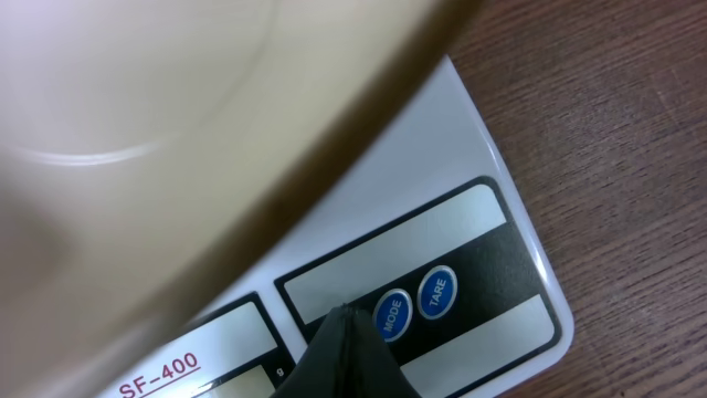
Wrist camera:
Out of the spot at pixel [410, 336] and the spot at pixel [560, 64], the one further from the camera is the spot at pixel [560, 64].
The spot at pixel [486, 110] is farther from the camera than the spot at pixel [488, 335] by 0.02 m.
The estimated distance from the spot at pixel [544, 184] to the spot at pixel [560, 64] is 0.04 m.
